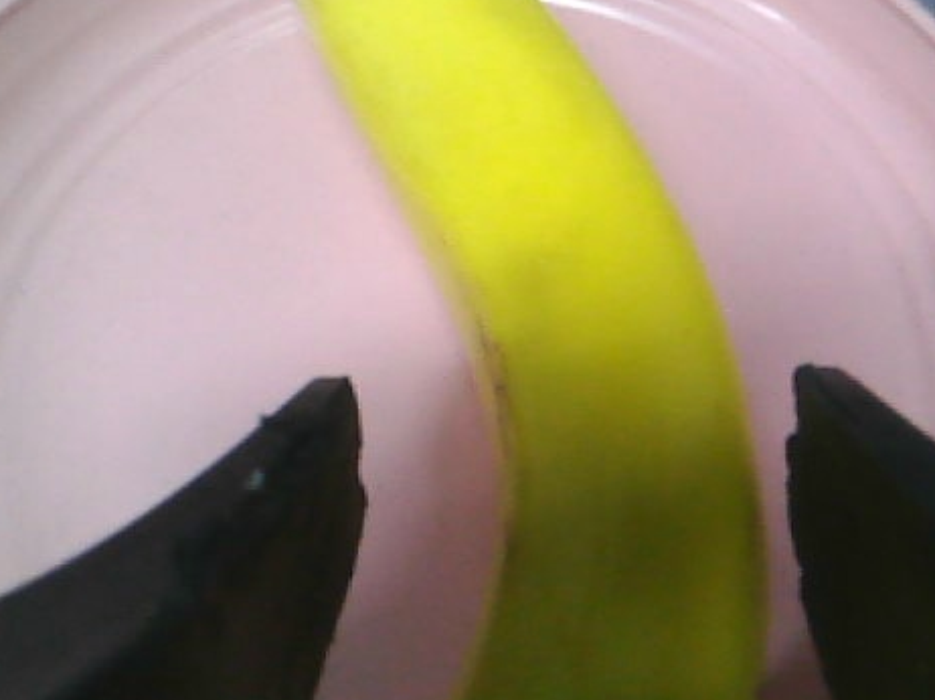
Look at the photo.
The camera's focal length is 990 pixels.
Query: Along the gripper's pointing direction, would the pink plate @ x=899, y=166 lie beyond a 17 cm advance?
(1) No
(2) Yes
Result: 1
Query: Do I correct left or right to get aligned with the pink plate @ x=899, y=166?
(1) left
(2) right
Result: 2
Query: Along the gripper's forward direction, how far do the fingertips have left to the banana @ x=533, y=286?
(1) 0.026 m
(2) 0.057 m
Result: 1
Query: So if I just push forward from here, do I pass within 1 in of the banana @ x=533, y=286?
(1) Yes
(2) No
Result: 1
